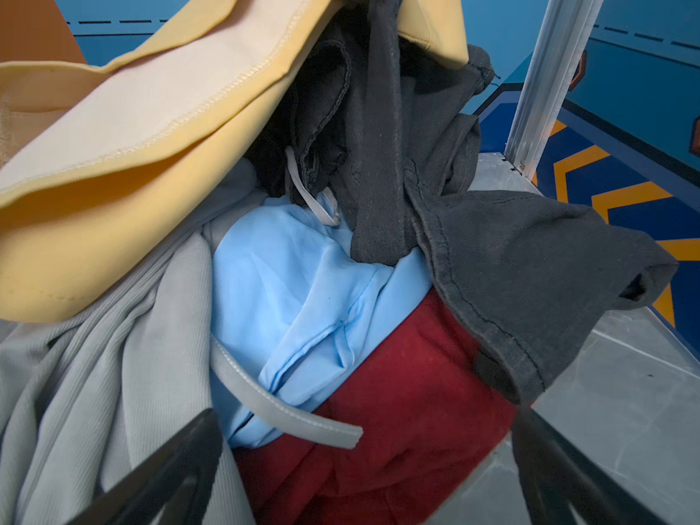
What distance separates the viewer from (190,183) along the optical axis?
15.0cm

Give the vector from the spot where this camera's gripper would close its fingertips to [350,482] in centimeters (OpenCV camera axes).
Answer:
(-0.4, 4.5, 4.0)

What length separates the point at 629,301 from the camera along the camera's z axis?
0.201m

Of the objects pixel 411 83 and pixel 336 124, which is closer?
pixel 411 83

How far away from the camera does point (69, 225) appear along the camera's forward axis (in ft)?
0.442

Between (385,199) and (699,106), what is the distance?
29.6 centimetres

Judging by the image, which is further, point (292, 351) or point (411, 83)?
point (411, 83)

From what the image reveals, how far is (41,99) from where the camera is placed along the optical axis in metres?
0.188

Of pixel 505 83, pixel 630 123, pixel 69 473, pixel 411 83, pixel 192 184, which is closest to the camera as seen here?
pixel 69 473

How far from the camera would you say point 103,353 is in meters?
0.137

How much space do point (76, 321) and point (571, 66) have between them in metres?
0.533

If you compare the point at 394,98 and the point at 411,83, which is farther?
the point at 411,83

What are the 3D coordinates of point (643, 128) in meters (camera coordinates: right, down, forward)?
(0.298, -0.127, 0.278)

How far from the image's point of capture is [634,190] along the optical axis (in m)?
0.294

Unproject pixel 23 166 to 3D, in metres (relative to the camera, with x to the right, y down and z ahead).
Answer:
(-0.147, -0.041, 0.140)

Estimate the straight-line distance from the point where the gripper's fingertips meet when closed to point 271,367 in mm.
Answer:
53

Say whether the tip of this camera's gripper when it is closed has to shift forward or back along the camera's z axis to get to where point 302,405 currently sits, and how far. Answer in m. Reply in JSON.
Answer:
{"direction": "forward", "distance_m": 0.033}

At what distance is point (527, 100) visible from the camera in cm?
40.7

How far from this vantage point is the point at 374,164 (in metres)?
0.189

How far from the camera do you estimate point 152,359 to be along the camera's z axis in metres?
0.134

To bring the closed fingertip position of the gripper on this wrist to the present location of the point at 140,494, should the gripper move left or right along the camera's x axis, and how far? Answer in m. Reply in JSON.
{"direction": "left", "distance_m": 0.049}

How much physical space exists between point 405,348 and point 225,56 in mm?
182

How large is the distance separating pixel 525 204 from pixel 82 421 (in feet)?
0.994

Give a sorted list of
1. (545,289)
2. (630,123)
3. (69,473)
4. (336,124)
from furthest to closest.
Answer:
(630,123), (336,124), (545,289), (69,473)

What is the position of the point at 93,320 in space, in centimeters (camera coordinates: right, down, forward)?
(-12.1, 2.5, 14.7)
